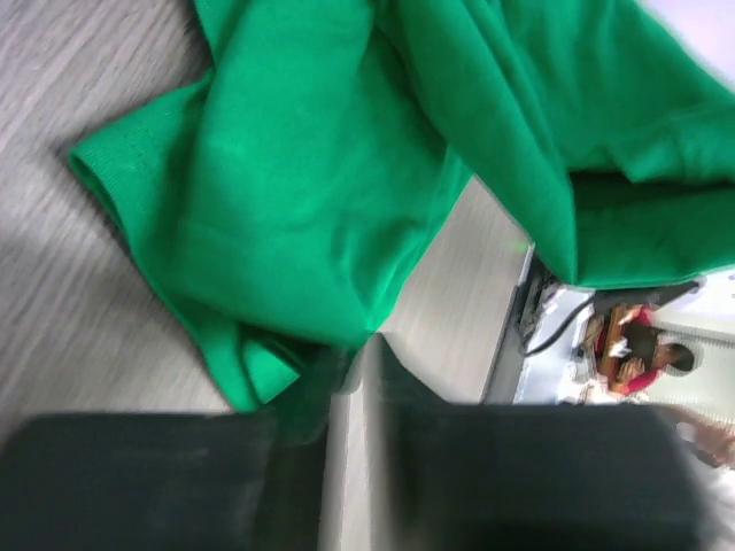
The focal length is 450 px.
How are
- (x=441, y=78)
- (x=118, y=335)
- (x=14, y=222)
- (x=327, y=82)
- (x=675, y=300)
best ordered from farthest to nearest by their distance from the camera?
(x=675, y=300) → (x=441, y=78) → (x=327, y=82) → (x=118, y=335) → (x=14, y=222)

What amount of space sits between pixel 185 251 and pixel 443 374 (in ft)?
0.85

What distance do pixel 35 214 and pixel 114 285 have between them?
0.03 metres

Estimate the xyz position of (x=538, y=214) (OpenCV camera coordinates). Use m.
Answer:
(0.074, -0.028, 0.196)

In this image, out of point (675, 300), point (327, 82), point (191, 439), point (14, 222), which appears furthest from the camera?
point (675, 300)

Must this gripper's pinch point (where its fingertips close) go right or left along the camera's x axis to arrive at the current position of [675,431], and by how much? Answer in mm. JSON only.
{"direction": "right", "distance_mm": 27}

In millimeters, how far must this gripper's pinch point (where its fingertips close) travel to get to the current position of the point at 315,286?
24

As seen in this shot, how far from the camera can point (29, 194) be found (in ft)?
0.35

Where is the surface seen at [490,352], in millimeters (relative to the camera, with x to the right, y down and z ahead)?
(123, 75, 453)

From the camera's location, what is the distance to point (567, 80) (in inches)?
8.85

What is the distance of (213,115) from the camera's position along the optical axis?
0.13 m

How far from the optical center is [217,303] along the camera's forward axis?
0.471ft

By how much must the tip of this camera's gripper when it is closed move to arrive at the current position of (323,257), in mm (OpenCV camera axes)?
(-15, -26, 29)

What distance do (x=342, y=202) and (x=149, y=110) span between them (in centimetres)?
8.9

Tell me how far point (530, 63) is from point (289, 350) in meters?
0.18

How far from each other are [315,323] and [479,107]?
0.12 meters

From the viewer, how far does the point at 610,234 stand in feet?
0.70

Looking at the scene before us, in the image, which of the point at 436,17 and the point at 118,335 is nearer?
the point at 118,335

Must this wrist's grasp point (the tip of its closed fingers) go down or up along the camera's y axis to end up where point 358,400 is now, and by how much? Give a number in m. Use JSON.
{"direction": "down", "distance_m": 0.049}

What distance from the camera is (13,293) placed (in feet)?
0.35

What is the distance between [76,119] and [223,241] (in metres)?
0.05

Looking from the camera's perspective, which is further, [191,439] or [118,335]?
[118,335]

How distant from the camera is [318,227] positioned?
0.18m

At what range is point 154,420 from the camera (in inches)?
1.31

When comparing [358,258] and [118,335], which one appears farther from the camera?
[358,258]

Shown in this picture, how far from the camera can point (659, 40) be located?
0.22 m

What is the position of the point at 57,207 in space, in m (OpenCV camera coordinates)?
(-0.077, -0.018, 0.111)
